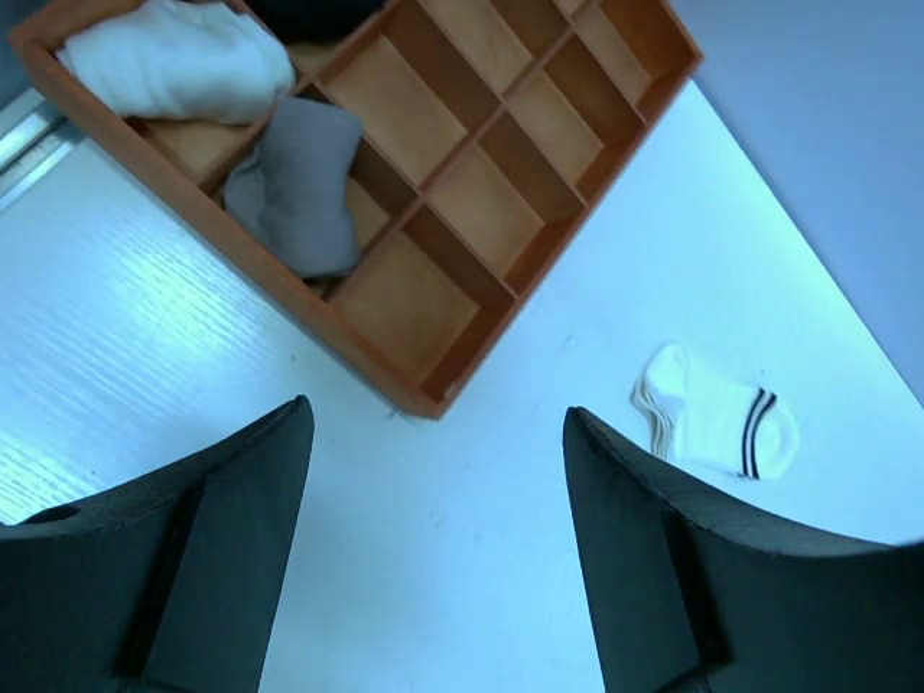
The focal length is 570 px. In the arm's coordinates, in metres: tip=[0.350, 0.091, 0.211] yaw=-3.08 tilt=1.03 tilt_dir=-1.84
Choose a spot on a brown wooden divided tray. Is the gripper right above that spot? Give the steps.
Brown wooden divided tray: at (506, 109)
Going straight down, the gripper lands at: (287, 399)
Gap right in the picture ≈ 0.110 m
Gap up in the picture ≈ 0.176 m
Picture right, in the arm's axes = (cos(yaw), sin(yaw)) = (cos(-3.08), sin(-3.08)) = (-0.998, -0.062)
Picture up, in the arm's axes = (-sin(yaw), cos(yaw)) = (0.062, -0.998)
Move = gap right × picture right + gap up × picture up = 0.110 × (-0.998, -0.062) + 0.176 × (0.062, -0.998) = (-0.099, -0.182) m
New position = tip + move = (0.350, 0.091) + (-0.099, -0.182) = (0.251, -0.091) m
Distance to move = √((-0.099)² + (-0.182)²) = 0.207 m
Lined up (within 0.02 m)? 0.207 ≥ 0.02, so no
